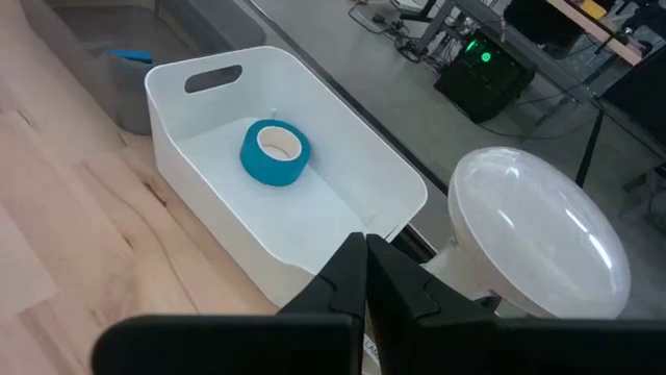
Would the gripper, opening to 3 cm, be too small for the blue tape roll?
A: Yes
B: No
-> A
On screen, is the white bin at pixel (281, 227) positioned down or up compared with the blue tape roll?
A: down
B: up
-> A
